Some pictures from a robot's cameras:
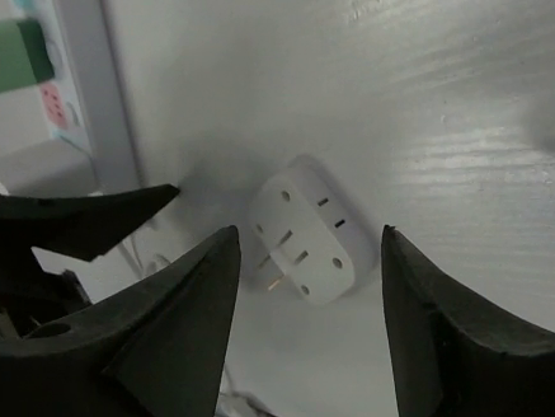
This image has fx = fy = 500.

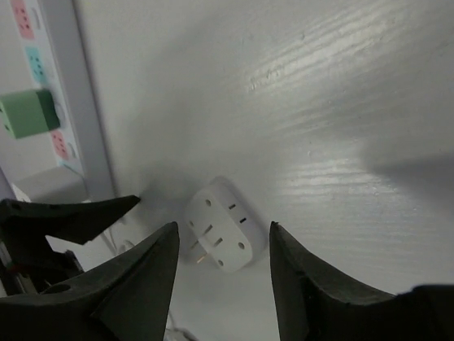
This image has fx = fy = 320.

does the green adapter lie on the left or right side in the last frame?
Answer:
Left.
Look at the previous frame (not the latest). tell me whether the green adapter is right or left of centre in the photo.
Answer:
Left.
